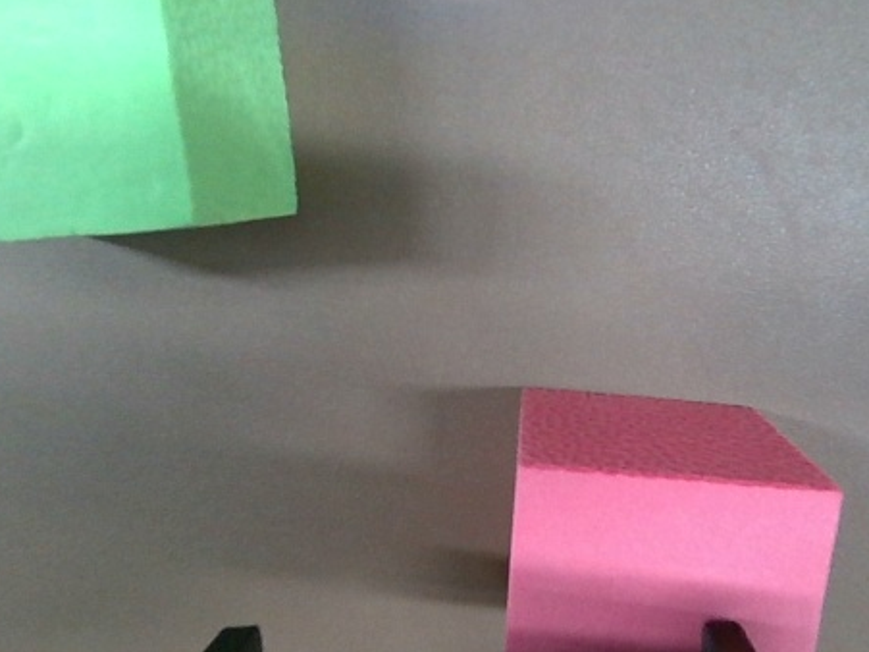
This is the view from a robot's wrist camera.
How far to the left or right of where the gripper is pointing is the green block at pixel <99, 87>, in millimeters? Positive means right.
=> -57
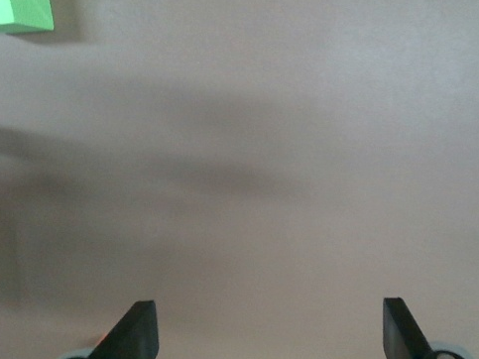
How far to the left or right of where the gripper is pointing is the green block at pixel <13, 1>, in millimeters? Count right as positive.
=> -255
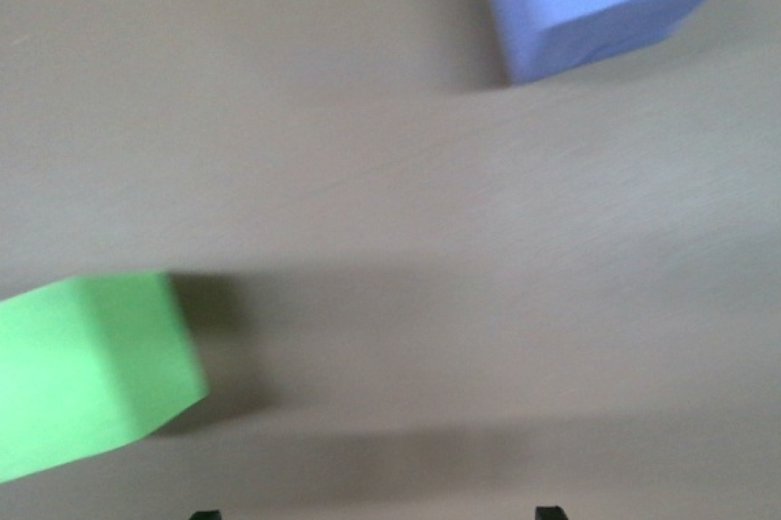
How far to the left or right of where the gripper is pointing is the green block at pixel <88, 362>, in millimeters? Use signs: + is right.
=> -98
